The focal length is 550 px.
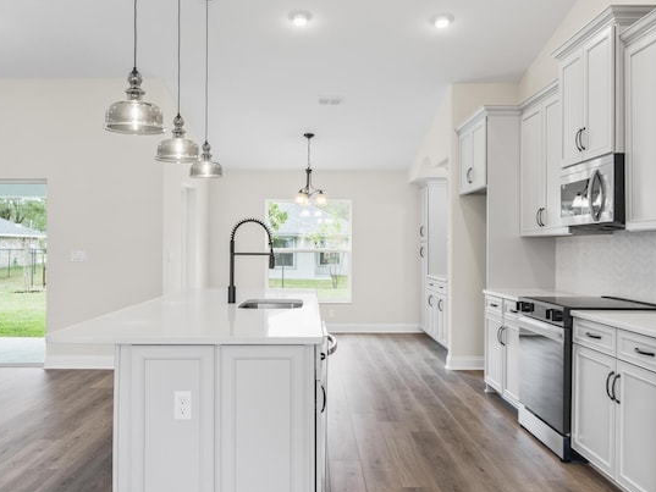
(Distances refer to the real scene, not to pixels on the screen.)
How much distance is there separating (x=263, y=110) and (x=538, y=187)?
2.99 metres

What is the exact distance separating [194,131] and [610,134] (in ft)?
15.0

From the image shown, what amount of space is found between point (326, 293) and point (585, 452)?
517cm

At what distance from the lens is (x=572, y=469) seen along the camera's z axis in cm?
298

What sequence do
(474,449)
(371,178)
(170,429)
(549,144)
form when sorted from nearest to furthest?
(170,429), (474,449), (549,144), (371,178)

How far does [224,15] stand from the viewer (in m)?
4.25

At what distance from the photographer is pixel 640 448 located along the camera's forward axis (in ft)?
8.07

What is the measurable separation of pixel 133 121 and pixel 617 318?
2.48m

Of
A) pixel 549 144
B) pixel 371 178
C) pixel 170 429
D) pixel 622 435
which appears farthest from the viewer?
pixel 371 178

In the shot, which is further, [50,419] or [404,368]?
[404,368]

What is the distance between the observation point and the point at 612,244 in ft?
12.3

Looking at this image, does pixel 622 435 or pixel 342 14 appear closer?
pixel 622 435

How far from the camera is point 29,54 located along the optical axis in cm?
473

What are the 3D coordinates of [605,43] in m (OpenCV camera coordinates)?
(1.55, -1.13, 3.09)

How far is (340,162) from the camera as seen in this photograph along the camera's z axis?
747 centimetres

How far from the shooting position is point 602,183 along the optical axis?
3.14 metres

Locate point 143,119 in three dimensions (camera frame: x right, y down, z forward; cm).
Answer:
(-81, -56, 239)

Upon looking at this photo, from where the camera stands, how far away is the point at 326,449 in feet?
10.4

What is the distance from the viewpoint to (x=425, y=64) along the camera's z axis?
4.97 metres

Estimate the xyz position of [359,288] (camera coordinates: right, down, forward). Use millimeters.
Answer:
(449, 608, 7780)

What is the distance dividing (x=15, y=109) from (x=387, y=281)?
497cm

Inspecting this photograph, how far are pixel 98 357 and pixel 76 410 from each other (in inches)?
55.1
